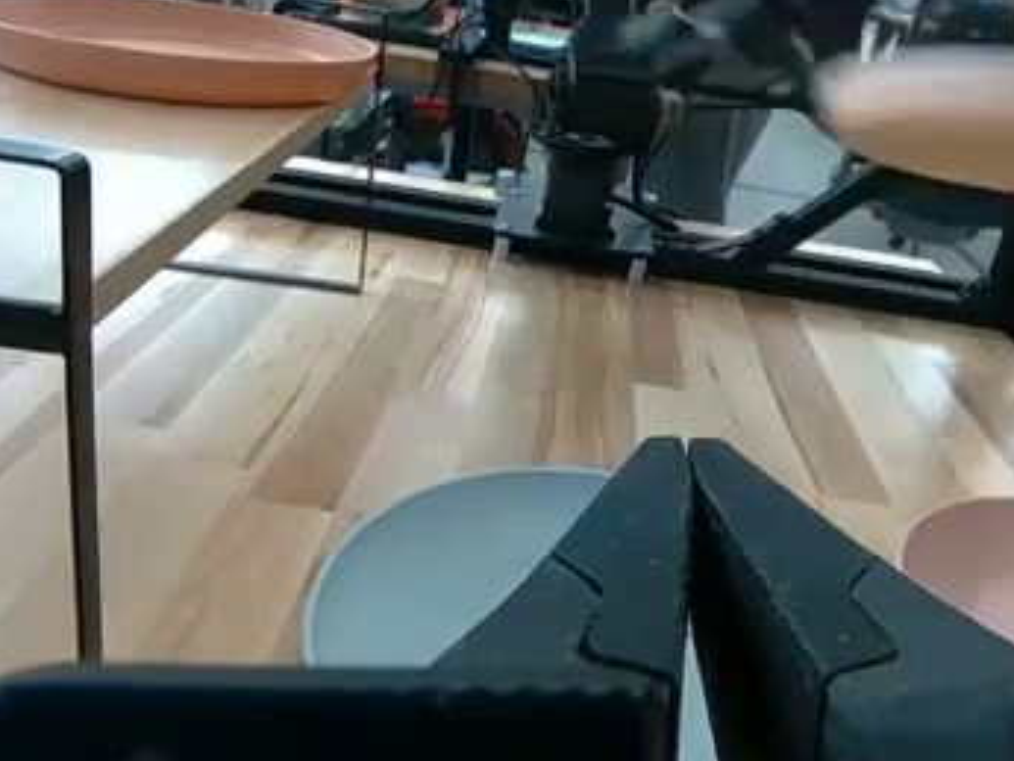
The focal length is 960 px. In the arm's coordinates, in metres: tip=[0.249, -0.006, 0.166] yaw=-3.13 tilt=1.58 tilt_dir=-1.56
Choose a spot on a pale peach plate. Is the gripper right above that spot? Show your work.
Pale peach plate: at (154, 60)
Going straight down, the gripper lands: below the image
Gap right in the image ≈ -0.209 m
Gap up in the image ≈ 0.324 m
Image right, in the arm's axes = (cos(yaw), sin(yaw)) = (cos(-3.13), sin(-3.13)) = (-1.000, -0.012)
Image up, in the arm's axes = (-sin(yaw), cos(yaw)) = (0.012, -1.000)
Move = gap right * image right + gap up * image up = -0.209 * (-1.000, -0.012) + 0.324 * (0.012, -1.000) = (0.213, -0.321) m
New position = tip + move = (0.249, -0.006) + (0.213, -0.321) = (0.462, -0.327) m
Distance to move = sqrt(0.213^2 + (-0.321)^2) = 0.385 m
Lined up (within 0.02 m)? 0.385 >= 0.02, so no
